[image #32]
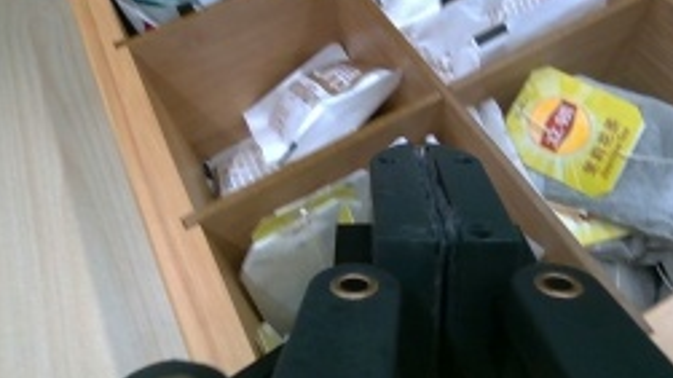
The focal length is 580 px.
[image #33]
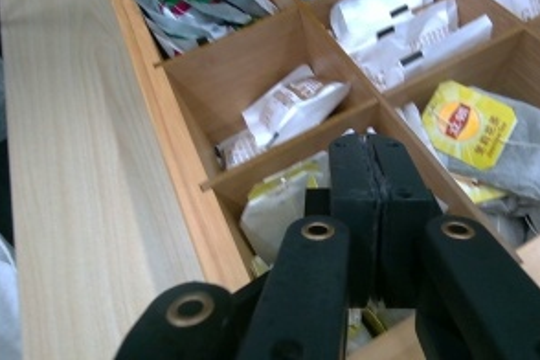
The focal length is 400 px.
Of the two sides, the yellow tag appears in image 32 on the right.
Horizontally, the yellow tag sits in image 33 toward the right.
